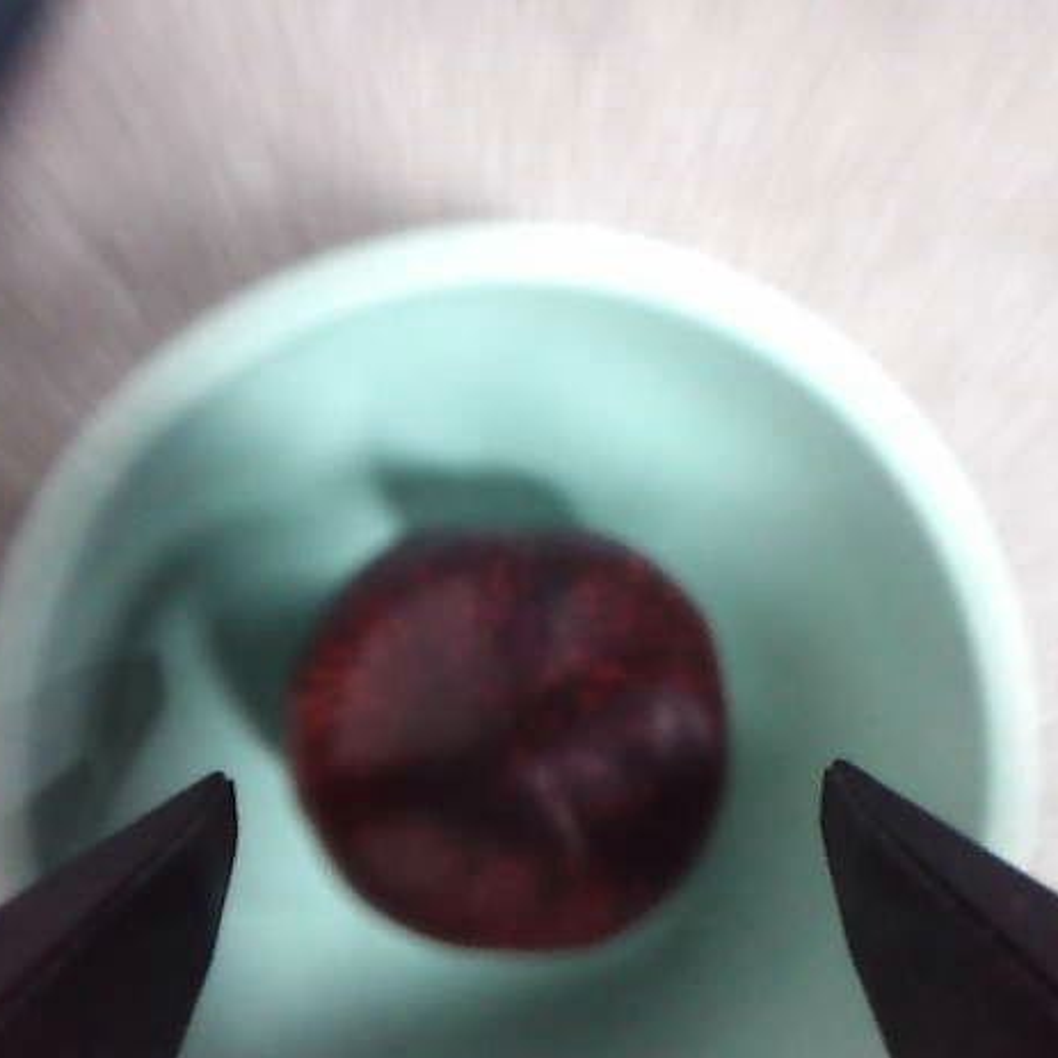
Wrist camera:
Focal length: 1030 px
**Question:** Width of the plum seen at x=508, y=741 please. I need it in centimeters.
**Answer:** Approx. 5.3 centimeters.

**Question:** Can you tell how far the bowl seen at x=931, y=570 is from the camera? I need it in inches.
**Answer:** Approx. 5.2 inches.

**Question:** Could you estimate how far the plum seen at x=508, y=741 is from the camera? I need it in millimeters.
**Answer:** Approx. 116 millimeters.

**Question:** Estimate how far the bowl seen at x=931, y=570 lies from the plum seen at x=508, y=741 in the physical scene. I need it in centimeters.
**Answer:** Approx. 5.8 centimeters.

